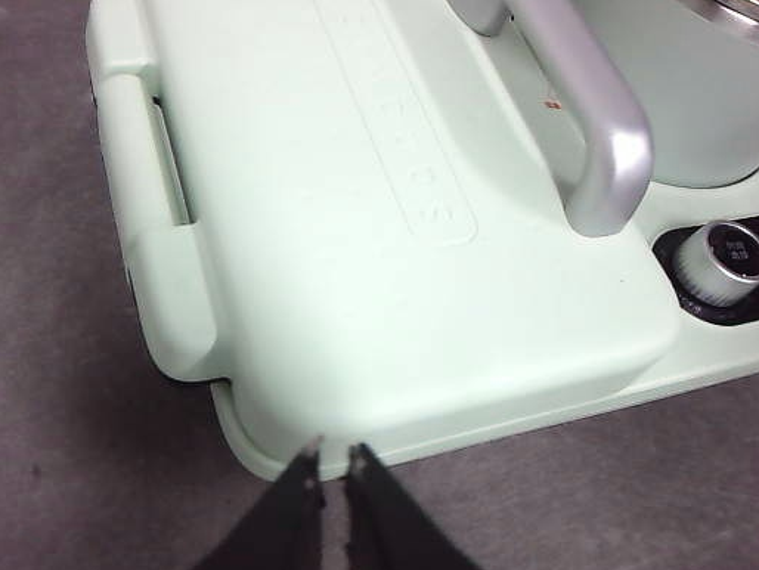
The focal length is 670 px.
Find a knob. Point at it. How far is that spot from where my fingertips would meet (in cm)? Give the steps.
Where the fingertips would meet: at (341, 467), depth ≈ 12.3 cm
Knob: at (724, 262), depth ≈ 28.3 cm
Ahead = object depth - fingertip depth = 28.3 - 12.3 = 16.0 cm
Right of the fingertips ≈ 16.2 cm
Down from the fingertips ≈ -4.8 cm
Straight-line distance = sqrt(ahead^2 + right^2 + down^2) = sqrt(16.0^2 + 16.2^2 + (-4.8)^2) = 23.3 cm
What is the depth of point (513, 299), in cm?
23.2
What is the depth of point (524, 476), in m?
0.300
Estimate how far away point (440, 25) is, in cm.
30.2
